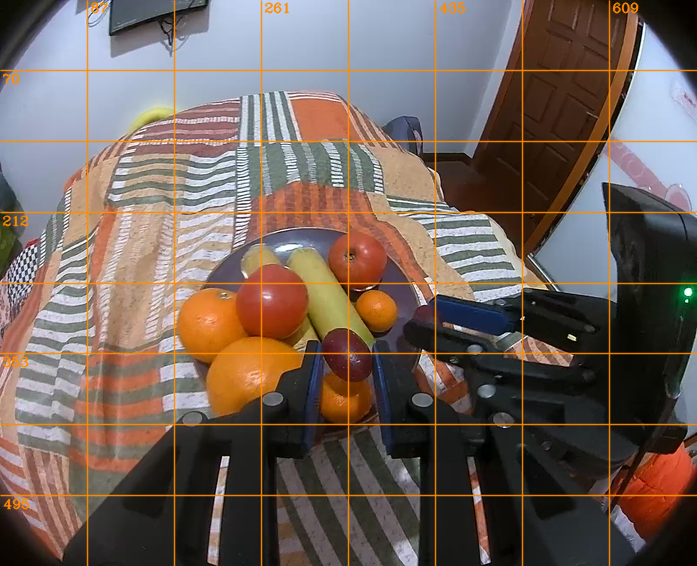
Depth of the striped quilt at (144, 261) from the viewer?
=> It's 22.4 cm away.
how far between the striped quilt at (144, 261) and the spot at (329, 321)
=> That's roughly 21.3 cm.
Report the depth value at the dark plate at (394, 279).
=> That's 23.8 cm.
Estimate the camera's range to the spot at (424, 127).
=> 152.2 cm.
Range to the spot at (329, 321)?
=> Roughly 19.0 cm from the viewpoint.
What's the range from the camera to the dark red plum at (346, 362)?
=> 11.1 cm from the camera.
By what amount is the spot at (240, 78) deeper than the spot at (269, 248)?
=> Close to 59.3 cm.
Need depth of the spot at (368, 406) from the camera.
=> That's 15.8 cm.
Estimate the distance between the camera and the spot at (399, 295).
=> 23.0 cm from the camera.
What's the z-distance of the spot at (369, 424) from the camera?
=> I'd estimate 17.4 cm.
